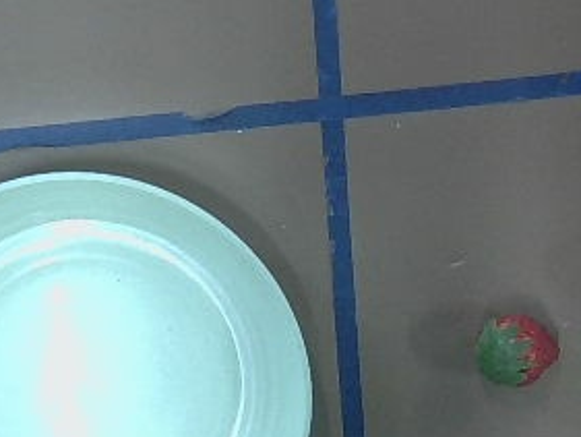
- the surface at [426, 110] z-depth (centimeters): 42.6
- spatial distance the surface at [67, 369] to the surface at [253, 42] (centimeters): 16.4
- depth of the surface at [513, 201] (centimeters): 43.3
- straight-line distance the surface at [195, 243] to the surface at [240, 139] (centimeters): 4.9
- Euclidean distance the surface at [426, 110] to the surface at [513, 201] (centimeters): 5.6
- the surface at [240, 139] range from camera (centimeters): 42.2
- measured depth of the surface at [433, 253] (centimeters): 43.4
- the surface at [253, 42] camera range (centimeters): 41.7
